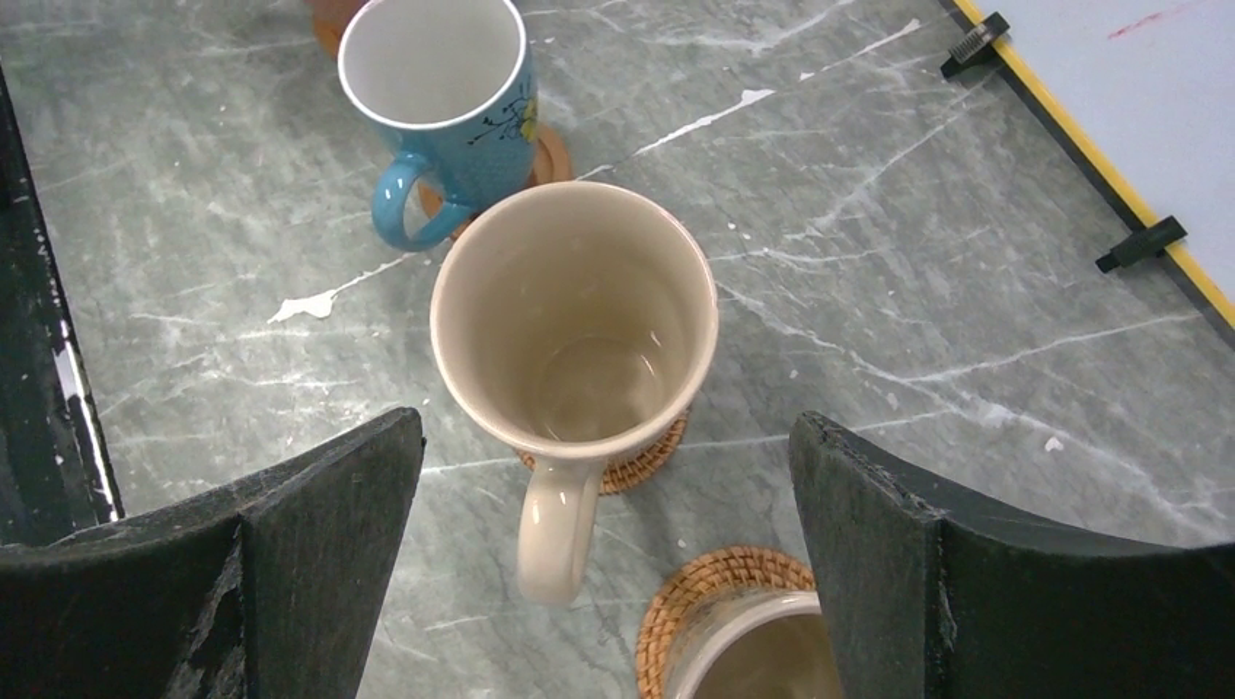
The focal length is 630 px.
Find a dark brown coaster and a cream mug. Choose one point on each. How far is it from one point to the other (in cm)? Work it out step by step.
Dark brown coaster: at (551, 166), depth ≈ 37.7 cm
Cream mug: at (573, 309), depth ≈ 28.6 cm
Difference in the image plane ≈ 9.3 cm
Depth difference = 37.7 - 28.6 = 9.1 cm
Straight-line distance = √(difference in the image plane² + depth difference²) = √(9.3² + 9.1²) = 13.0 cm
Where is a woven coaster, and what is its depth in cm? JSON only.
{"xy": [739, 567], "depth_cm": 31.4}
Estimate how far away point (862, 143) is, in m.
0.38
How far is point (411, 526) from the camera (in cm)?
32.3
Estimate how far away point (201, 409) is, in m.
0.34
